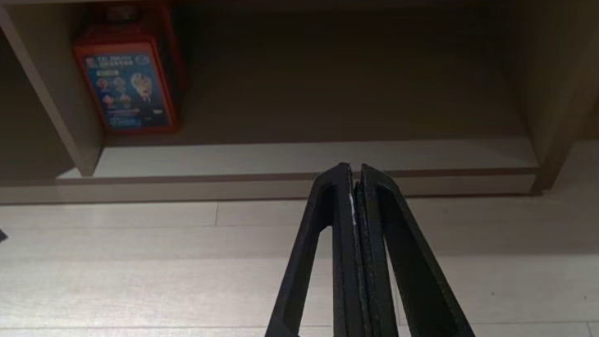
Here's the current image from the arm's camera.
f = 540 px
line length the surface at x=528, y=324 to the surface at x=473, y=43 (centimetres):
61
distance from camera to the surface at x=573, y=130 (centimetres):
84
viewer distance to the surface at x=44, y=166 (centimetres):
97
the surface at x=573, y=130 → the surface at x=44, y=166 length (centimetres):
91
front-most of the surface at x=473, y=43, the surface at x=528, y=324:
surface at x=528, y=324
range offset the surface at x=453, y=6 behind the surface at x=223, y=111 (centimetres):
19
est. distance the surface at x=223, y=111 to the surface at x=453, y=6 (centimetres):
59
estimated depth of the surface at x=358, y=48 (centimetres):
115
